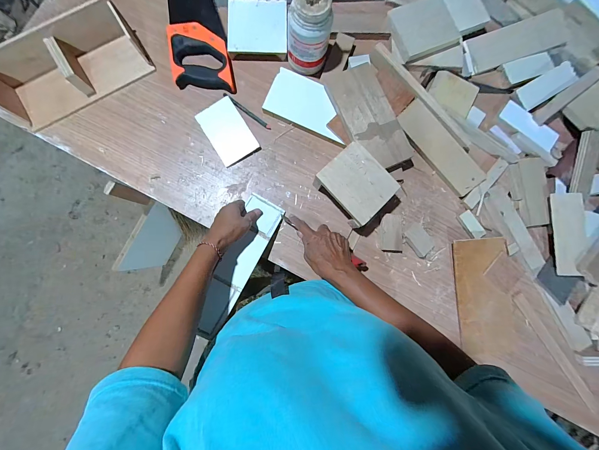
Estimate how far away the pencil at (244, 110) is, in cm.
51.9
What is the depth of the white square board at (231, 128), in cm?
51.4
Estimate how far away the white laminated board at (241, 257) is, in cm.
45.3
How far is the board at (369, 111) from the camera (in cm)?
50.2
